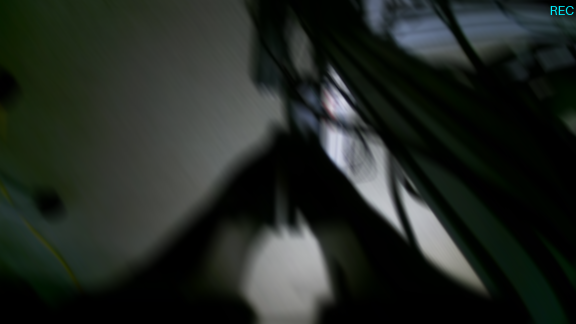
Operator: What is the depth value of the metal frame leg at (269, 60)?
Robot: I'd estimate 53.1 cm.
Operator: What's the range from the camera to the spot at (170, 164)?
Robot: Maybe 73.1 cm.
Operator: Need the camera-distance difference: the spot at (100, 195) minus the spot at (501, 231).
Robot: 67.0 cm behind.
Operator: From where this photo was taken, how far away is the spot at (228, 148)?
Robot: It's 70.4 cm away.
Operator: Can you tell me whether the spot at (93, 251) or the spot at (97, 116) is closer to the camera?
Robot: I'd say the spot at (97, 116).
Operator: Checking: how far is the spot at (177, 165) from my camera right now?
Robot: Roughly 73.1 cm from the viewpoint.
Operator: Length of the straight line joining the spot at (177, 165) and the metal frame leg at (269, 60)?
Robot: roughly 42.4 cm
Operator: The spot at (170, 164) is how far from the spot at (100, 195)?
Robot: Just about 28.8 cm.
